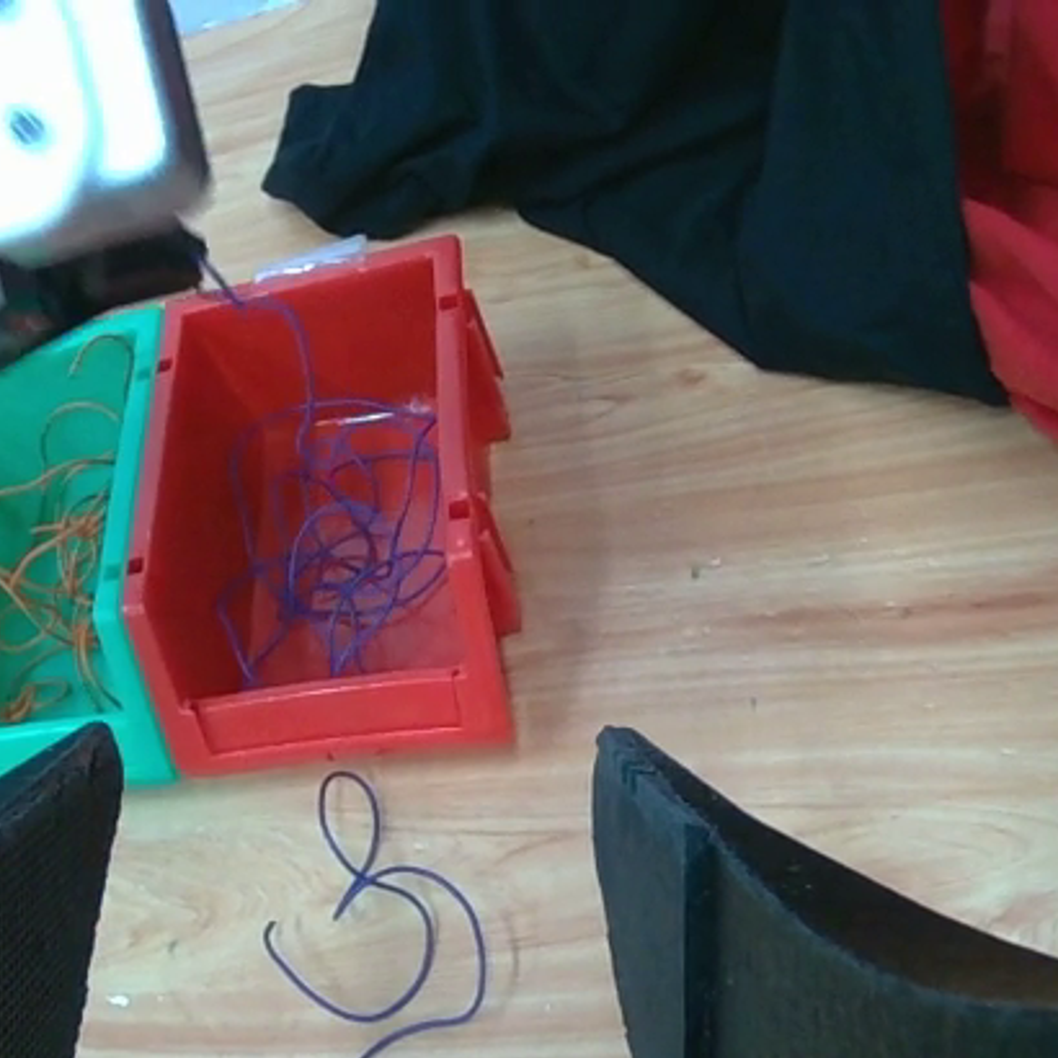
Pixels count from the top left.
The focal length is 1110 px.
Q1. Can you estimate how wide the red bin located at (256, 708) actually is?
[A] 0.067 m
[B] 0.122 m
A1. B

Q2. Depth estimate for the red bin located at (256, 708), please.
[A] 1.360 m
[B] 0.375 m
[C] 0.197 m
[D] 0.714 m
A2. B

